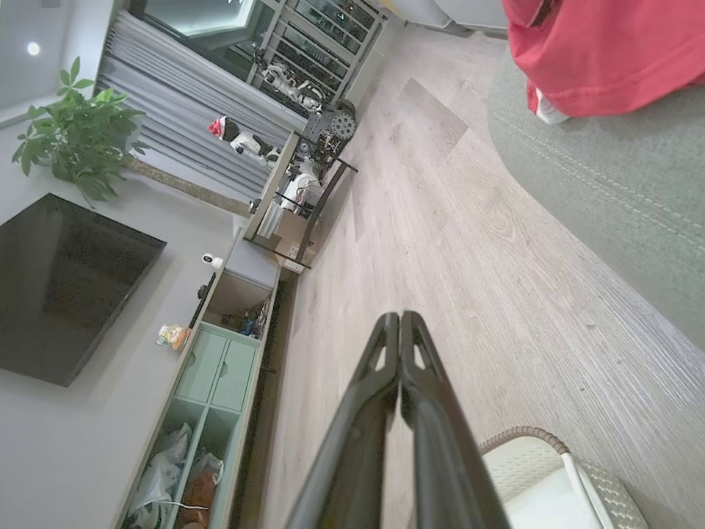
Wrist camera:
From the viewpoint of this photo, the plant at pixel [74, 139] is 2757 mm away.
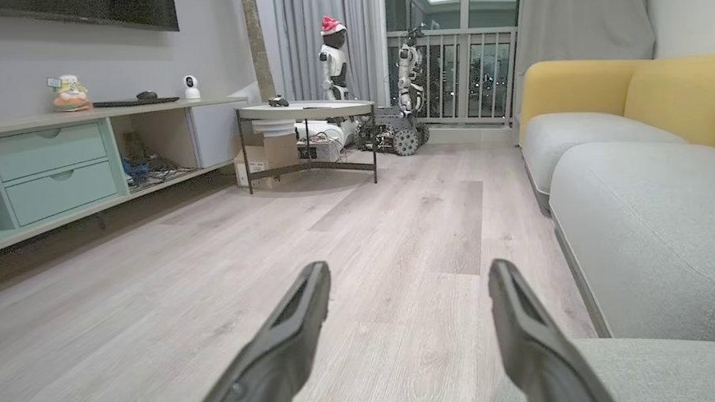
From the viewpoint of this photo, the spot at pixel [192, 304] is 1213 mm away.
